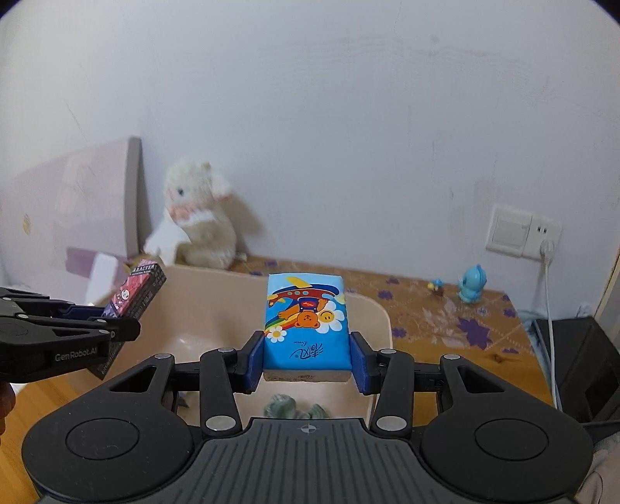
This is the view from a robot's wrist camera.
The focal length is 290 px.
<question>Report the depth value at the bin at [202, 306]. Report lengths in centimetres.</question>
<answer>roughly 34.6 centimetres</answer>
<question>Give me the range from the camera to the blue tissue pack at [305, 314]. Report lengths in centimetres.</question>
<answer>roughly 14.1 centimetres</answer>
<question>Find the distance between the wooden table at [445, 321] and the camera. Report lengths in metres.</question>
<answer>roughly 0.437 metres</answer>
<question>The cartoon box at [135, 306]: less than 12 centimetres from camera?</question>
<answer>no</answer>
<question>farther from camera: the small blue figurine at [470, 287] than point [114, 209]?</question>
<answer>no</answer>
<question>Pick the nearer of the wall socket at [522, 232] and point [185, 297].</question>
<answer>point [185, 297]</answer>
